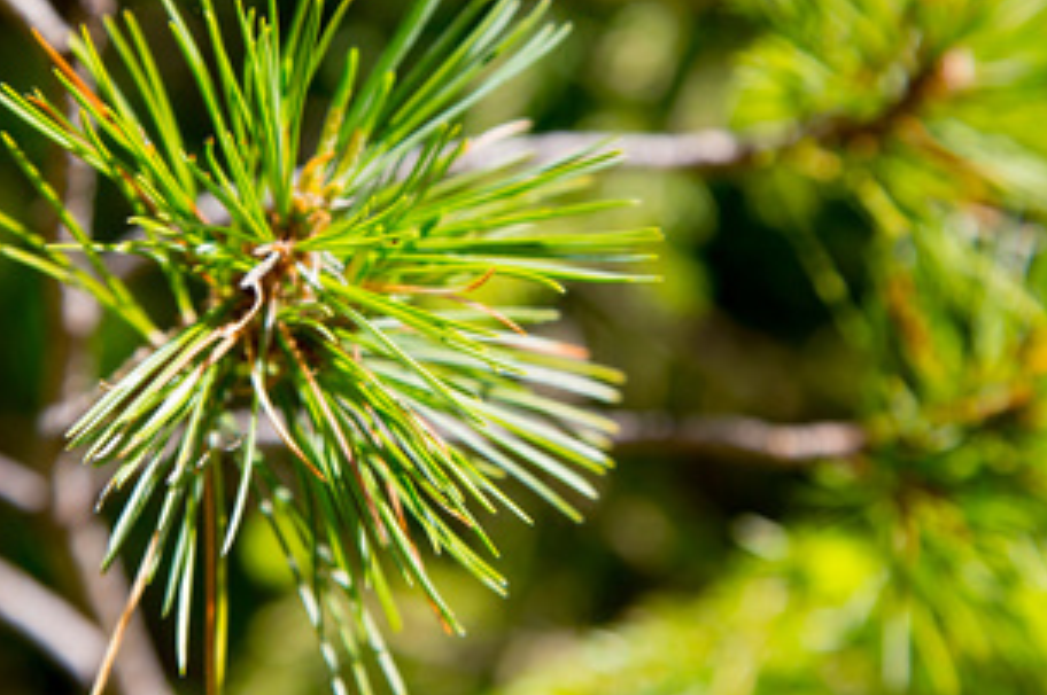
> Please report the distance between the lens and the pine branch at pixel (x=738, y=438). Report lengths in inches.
9.9
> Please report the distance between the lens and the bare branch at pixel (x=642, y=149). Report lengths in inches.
9.4
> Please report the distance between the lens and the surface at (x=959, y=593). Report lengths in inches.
9.6
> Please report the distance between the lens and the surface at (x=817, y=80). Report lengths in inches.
9.5
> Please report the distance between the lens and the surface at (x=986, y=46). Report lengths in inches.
9.4
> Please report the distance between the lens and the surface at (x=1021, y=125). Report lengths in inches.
9.4
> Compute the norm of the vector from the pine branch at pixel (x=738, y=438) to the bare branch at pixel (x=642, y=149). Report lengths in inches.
1.9
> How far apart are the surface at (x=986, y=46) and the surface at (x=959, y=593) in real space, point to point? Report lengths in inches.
3.3
